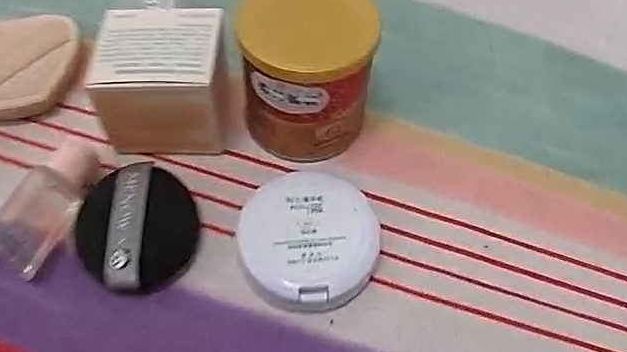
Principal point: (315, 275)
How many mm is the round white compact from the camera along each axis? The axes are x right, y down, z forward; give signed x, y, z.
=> [-4, 0, 240]
